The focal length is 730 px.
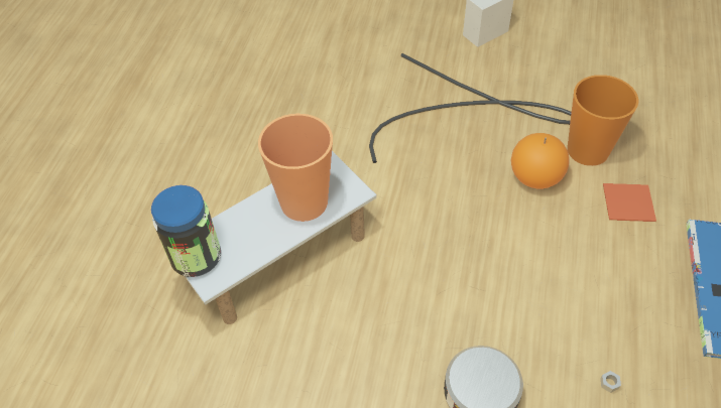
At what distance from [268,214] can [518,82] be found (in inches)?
18.91

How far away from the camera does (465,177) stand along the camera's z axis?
1.022 meters

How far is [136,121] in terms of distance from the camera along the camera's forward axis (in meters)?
1.106

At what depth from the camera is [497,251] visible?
94.7cm

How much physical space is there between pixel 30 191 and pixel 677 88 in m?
0.972

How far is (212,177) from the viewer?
1034mm

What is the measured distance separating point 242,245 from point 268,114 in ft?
1.004

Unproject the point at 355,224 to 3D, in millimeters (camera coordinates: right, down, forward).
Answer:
(-6, 26, 930)

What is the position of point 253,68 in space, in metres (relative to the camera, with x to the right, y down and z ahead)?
(-0.173, -0.220, 1.172)

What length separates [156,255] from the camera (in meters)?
0.955

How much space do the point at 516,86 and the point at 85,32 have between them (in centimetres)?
73.1

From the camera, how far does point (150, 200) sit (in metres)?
1.011

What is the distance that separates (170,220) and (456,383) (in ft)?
1.166

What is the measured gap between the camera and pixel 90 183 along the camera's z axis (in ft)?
3.388

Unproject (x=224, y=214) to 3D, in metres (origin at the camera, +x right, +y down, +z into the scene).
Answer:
(-0.168, 0.012, 0.894)

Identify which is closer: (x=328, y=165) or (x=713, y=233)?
(x=328, y=165)

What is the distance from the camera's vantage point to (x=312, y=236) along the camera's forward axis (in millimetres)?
874

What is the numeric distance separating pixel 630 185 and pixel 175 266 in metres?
0.615

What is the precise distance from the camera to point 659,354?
854mm
